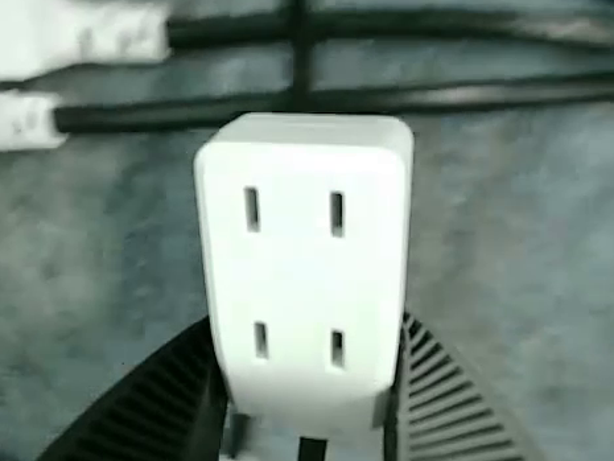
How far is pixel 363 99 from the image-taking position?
0.118 metres

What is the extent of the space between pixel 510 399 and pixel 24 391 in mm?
127

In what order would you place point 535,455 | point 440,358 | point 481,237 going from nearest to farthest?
point 535,455 < point 440,358 < point 481,237

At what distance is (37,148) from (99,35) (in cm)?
3.2

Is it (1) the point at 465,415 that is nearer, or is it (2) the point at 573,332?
(1) the point at 465,415

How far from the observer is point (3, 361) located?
152 millimetres

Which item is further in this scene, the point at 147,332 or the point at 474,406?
the point at 147,332

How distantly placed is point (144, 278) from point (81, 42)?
55 mm

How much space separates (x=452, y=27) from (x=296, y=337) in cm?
6.4

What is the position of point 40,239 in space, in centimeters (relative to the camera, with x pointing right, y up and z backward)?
(-6.2, -0.2, -13.7)

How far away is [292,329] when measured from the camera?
0.100 meters

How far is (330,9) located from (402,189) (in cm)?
4.7

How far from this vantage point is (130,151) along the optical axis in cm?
12.9

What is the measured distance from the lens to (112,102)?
0.124 meters

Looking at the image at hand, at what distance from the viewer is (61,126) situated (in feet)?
0.368

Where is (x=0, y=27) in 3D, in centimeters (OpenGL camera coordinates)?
(-5.6, 3.7, -10.8)

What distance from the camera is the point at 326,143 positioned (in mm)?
88

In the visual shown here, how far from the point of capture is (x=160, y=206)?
134 mm

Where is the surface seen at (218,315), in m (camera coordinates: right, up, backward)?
(-0.015, -0.015, -0.102)

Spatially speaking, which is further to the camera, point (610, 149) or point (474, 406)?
point (610, 149)

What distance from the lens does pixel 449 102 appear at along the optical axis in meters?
0.120

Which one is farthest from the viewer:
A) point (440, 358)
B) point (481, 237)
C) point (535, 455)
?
point (481, 237)

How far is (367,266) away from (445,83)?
0.049 m
